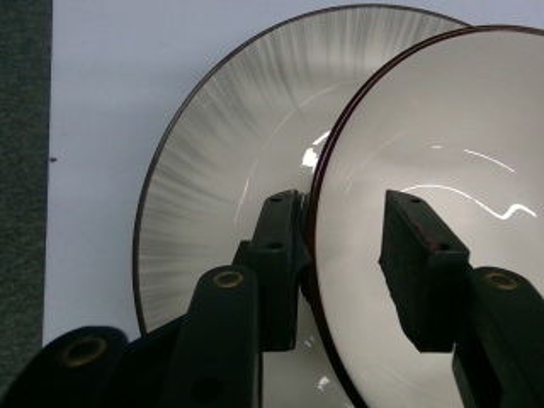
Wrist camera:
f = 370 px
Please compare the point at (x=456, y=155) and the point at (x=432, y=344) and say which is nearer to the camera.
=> point at (x=432, y=344)
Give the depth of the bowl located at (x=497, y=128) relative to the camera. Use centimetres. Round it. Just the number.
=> 17
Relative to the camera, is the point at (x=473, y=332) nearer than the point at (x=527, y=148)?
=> Yes
